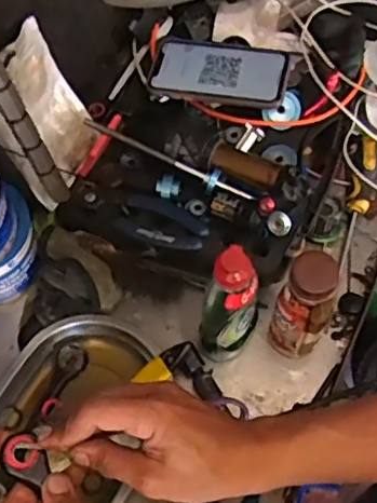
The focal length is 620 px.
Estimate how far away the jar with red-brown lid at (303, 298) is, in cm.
56.5
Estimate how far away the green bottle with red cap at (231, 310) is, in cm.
55.7
